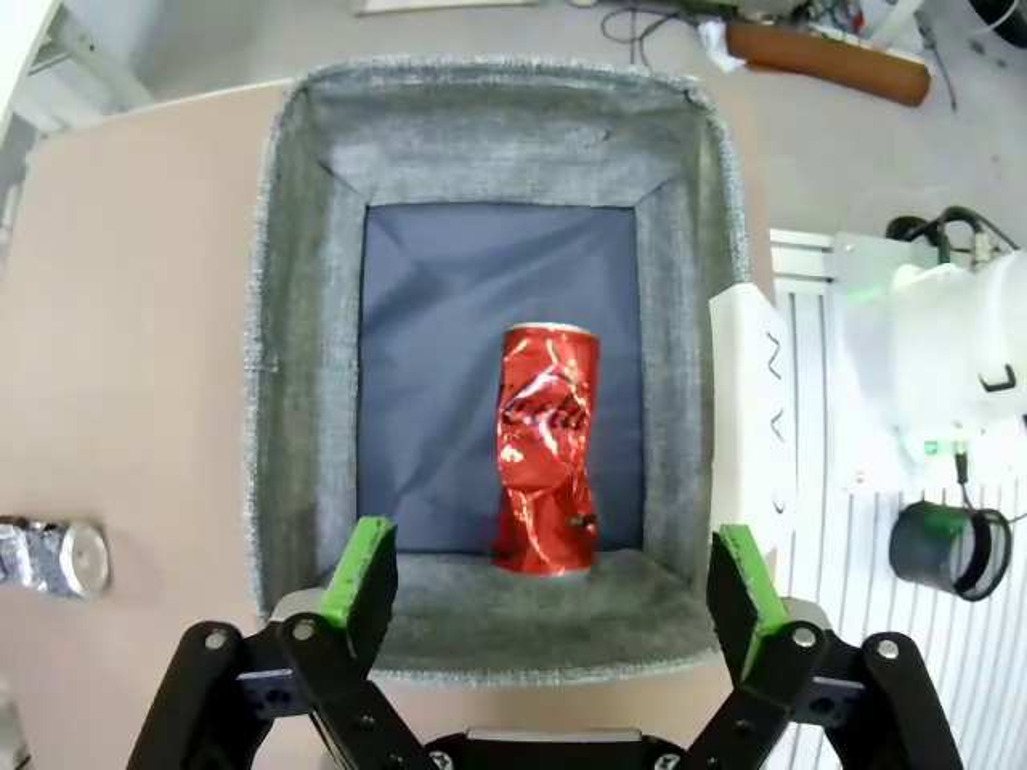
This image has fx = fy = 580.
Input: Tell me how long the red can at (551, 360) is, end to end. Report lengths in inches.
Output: Roughly 4.7 inches at its longest.
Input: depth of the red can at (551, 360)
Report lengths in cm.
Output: The depth is 28.0 centimeters.
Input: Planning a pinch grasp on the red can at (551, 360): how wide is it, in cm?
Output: Around 4.3 centimeters, I'd say.
